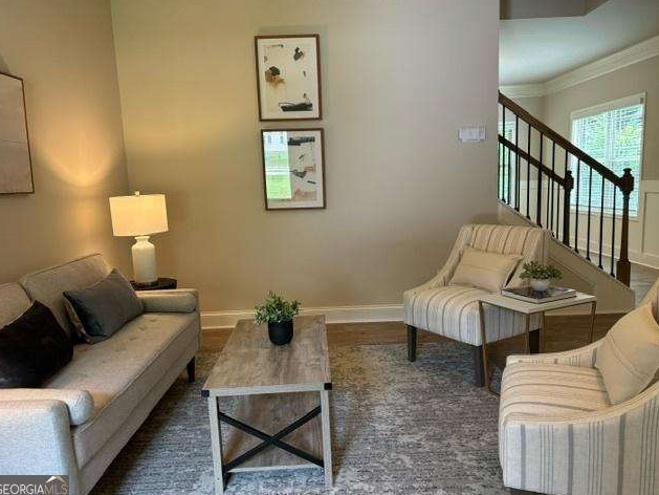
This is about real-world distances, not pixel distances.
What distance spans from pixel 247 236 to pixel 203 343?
943 millimetres

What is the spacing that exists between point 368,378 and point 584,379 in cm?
136

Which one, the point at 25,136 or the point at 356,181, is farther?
the point at 356,181

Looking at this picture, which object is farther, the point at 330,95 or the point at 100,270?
the point at 330,95

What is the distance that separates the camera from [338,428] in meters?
2.30

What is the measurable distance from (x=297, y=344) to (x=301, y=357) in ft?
0.60

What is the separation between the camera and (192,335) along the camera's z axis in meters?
2.80

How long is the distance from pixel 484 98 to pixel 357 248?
1611 mm

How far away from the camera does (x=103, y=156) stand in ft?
11.2

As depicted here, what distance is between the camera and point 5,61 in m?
2.43

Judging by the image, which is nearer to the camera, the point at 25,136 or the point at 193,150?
the point at 25,136

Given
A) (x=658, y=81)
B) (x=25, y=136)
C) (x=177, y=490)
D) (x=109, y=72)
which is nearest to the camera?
(x=177, y=490)

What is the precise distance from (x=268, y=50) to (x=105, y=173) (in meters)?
1.58

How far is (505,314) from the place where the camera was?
2.73m

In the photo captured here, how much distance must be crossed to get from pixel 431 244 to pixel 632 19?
3.15 meters

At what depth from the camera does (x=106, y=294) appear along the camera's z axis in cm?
250

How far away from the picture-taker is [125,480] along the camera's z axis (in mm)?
1945

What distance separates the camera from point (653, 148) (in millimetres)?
5578

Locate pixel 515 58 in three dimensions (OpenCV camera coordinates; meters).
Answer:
(2.42, -2.46, 5.98)

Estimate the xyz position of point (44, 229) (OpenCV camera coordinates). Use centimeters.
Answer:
(-168, -11, 271)

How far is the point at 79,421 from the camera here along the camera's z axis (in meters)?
1.55

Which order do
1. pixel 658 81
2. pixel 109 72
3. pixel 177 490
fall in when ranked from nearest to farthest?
pixel 177 490, pixel 109 72, pixel 658 81

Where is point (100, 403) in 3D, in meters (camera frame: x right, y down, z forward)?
(-0.86, 0.58, 1.73)
